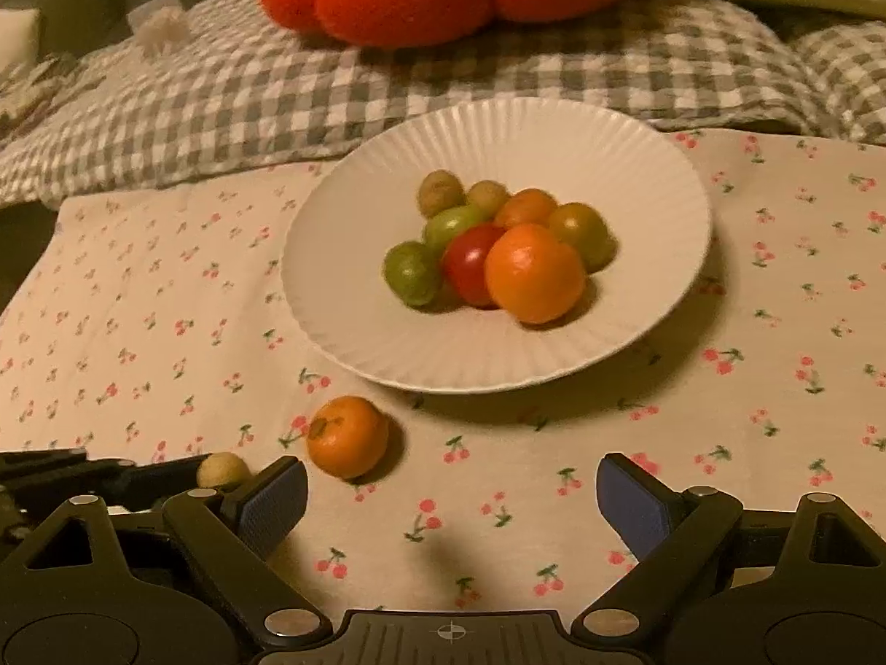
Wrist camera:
[request] How wide do my fingers need to spread to hold the orange at pixel <535, 274>? Answer in inches.
[reply] 1.6
[request] How wide do my fingers need to spread to hold the green fruit at pixel <414, 278>? Answer in inches.
[reply] 1.3
